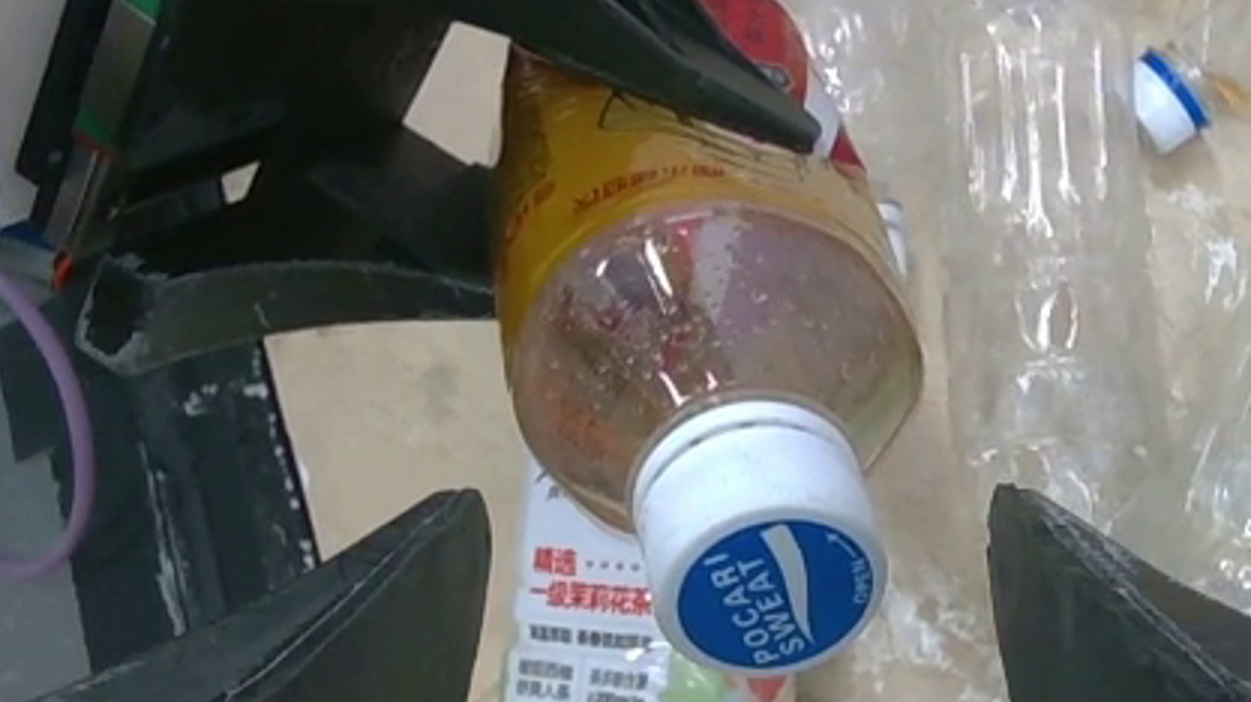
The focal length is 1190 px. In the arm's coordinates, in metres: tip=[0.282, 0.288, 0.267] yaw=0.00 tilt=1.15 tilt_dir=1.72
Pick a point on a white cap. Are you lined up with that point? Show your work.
White cap: pixel (757, 529)
Spot straight below the gripper: (732, 517)
Error right in the image ≈ 0.006 m
Error up in the image ≈ -0.003 m
Image right, in the arm's axes = (cos(yaw), sin(yaw)) = (cos(0.00), sin(0.00)) = (1.000, 0.000)
Image up, in the arm's axes = (-sin(yaw), cos(yaw)) = (0.000, 1.000)
Move = error right × image right + error up × image up = 0.006 × (1.000, 0.000) + (-0.003) × (0.000, 1.000) = (0.006, -0.003) m
Goal = tip + move = (0.282, 0.288) + (0.006, -0.003) = (0.288, 0.285) m
Distance to move = √(0.006² + (-0.003)²) = 0.007 m
Lined up (within 0.02 m)? 0.007 < 0.02, so yes
